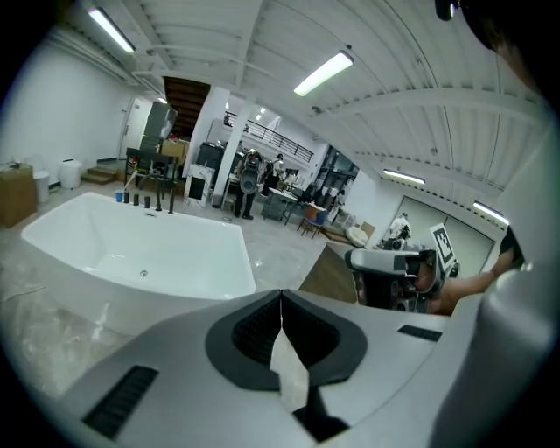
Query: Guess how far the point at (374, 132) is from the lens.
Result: Maybe 2.06 m.
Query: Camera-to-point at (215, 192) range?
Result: Somewhere near 2.80 m.
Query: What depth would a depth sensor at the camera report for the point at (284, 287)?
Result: Approximately 1.44 m.
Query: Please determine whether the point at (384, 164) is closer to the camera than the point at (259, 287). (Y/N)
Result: N.
